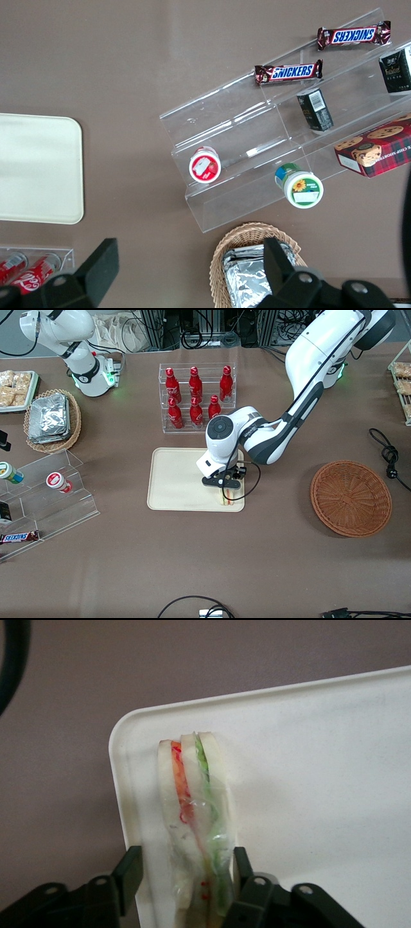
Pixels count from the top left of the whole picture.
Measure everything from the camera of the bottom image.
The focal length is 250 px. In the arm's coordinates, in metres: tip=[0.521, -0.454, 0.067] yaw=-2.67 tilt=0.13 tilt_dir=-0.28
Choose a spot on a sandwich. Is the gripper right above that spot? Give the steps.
Sandwich: pixel (193, 799)
Where the gripper would land: (188, 857)
Offset right in the picture ≈ 0.004 m
Offset up in the picture ≈ 0.038 m
Picture right, in the arm's axes = (cos(yaw), sin(yaw)) = (cos(-2.67), sin(-2.67)) = (-0.891, -0.454)
Picture up, in the arm's axes = (-sin(yaw), cos(yaw)) = (0.454, -0.891)
Move = offset right * picture right + offset up * picture up = 0.004 * (-0.891, -0.454) + 0.038 * (0.454, -0.891) = (0.014, -0.036) m
New position = tip + move = (0.521, -0.454) + (0.014, -0.036) = (0.535, -0.490) m
Length of the move = sqrt(0.014^2 + (-0.036)^2) = 0.039 m
Lined up (within 0.02 m)? 0.039 >= 0.02, so no
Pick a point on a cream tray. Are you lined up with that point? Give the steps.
Cream tray: pixel (308, 780)
Where the gripper would land: (188, 857)
Offset right in the picture ≈ 0.095 m
Offset up in the picture ≈ 0.045 m
Picture right, in the arm's axes = (cos(yaw), sin(yaw)) = (cos(-2.67), sin(-2.67)) = (-0.891, -0.454)
Picture up, in the arm's axes = (-sin(yaw), cos(yaw)) = (0.454, -0.891)
Move = offset right * picture right + offset up * picture up = 0.095 * (-0.891, -0.454) + 0.045 * (0.454, -0.891) = (-0.064, -0.083) m
New position = tip + move = (0.521, -0.454) + (-0.064, -0.083) = (0.457, -0.537) m
Length of the move = sqrt((-0.064)^2 + (-0.083)^2) = 0.105 m
Lined up (within 0.02 m)? 0.105 >= 0.02, so no
